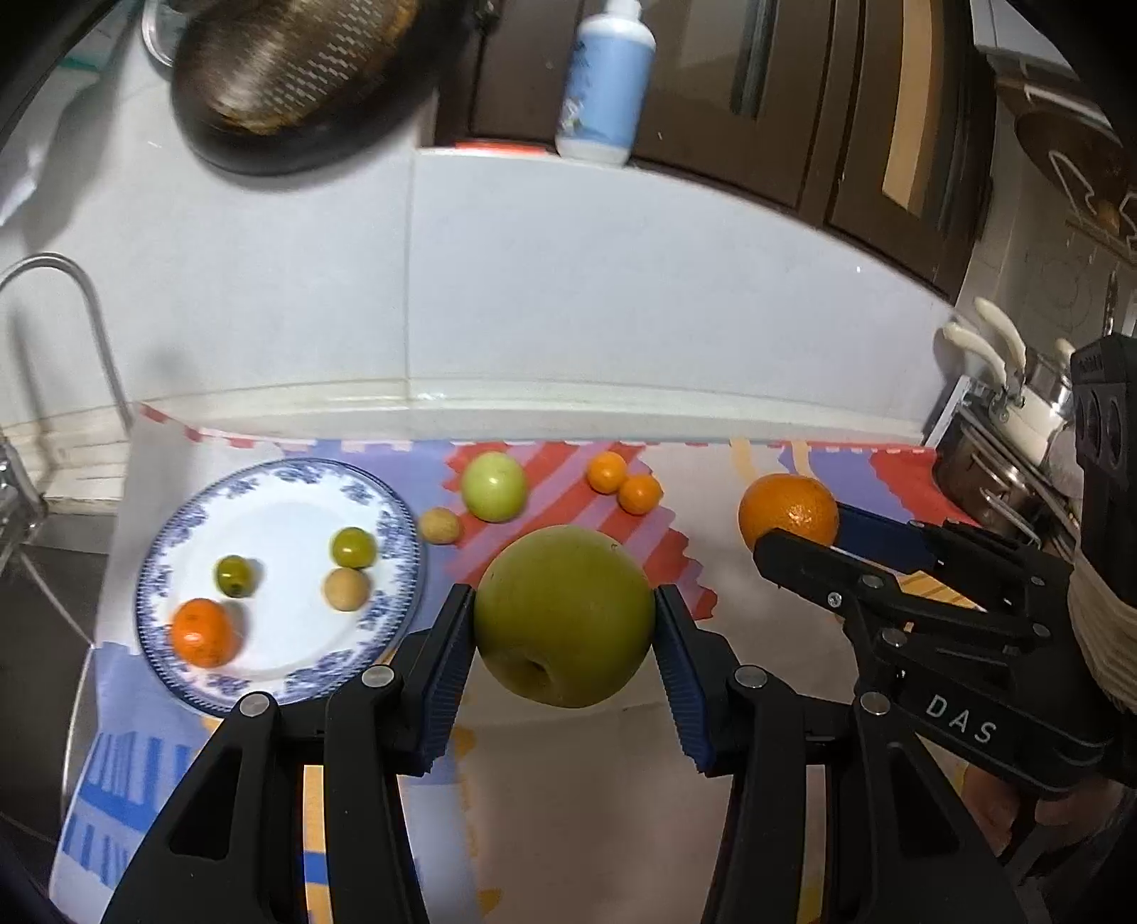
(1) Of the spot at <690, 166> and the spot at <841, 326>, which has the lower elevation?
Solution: The spot at <841, 326>.
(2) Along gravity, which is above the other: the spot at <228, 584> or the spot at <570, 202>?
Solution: The spot at <570, 202>.
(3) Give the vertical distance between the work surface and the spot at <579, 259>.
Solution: About 0.167 m.
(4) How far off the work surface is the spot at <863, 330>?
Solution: About 0.162 m.
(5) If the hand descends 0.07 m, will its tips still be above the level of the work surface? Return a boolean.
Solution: True.
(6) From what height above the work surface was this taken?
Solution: About 0.228 m.
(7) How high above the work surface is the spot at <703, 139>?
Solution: About 0.298 m.
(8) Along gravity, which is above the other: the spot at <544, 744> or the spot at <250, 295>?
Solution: The spot at <250, 295>.
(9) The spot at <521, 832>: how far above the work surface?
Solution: About 0.000 m.
